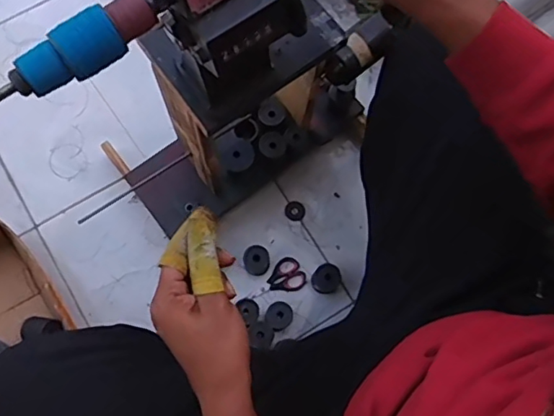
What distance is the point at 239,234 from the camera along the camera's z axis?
3.133 ft

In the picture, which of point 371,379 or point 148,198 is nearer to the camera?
point 371,379

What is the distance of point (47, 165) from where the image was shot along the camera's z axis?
96.9 cm

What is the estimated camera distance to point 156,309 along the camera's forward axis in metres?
0.46

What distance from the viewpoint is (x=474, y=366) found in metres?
0.44

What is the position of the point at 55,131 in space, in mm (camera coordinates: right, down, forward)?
(-402, -138, 981)

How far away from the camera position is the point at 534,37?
0.48 metres

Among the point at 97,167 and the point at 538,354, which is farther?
the point at 97,167

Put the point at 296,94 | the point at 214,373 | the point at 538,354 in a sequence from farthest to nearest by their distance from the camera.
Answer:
the point at 296,94 → the point at 214,373 → the point at 538,354

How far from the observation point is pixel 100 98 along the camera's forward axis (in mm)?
998

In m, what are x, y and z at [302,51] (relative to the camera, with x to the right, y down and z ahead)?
(0.029, -0.178, 0.625)

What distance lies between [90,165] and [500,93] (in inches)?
28.08

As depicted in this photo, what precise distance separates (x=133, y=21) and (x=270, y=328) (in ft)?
1.87

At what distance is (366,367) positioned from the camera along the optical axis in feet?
1.82

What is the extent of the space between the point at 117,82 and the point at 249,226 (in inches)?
14.42

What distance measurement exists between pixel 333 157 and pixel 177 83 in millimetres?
457

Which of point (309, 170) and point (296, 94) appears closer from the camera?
point (296, 94)

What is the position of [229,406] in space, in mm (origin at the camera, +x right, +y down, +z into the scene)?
(-40, 166, 455)

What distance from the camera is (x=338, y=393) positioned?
54.0cm

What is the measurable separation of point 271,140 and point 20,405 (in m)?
0.52

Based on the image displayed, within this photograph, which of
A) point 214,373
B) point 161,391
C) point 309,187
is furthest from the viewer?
point 309,187

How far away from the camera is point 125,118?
3.310ft

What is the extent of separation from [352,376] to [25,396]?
353 mm
